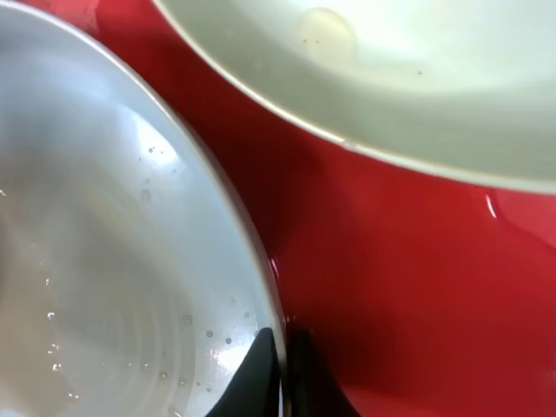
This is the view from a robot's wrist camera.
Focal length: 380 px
what is distance of the spot at pixel (x=333, y=323) to the camera
Answer in a sentence. -> It's 94 mm away.
What's the camera's distance to the spot at pixel (x=389, y=200)? Tell me briefly. -> Roughly 84 mm.
I need to know which of the spot at pixel (x=0, y=160) and the spot at pixel (x=234, y=258) is farther from the camera. Answer in a sentence. -> The spot at pixel (x=0, y=160) is further.
So how far is the spot at pixel (x=221, y=118) from the spot at pixel (x=24, y=239)? Tell me briefly. -> About 81 mm apart.
